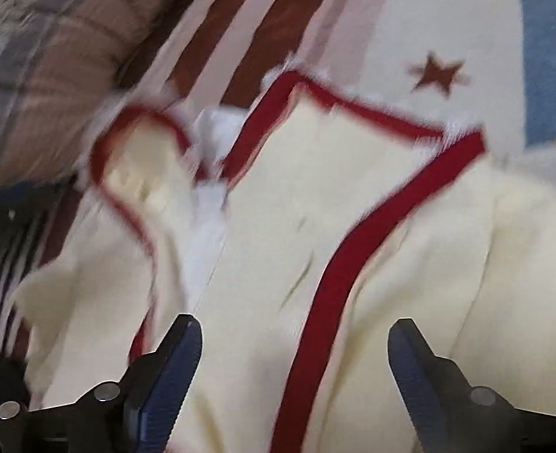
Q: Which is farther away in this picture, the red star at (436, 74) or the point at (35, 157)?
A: The point at (35, 157).
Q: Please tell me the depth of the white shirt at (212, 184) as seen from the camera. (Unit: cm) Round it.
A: About 28 centimeters.
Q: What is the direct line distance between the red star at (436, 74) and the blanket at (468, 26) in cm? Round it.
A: About 7 centimeters.
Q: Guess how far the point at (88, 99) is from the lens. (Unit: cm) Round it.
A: About 42 centimeters.
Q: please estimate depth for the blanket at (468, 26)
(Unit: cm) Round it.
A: About 25 centimeters.
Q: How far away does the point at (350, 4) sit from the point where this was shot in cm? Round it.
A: About 32 centimeters.
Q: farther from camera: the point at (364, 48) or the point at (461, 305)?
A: The point at (364, 48).
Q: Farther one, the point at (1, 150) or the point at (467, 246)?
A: The point at (1, 150).
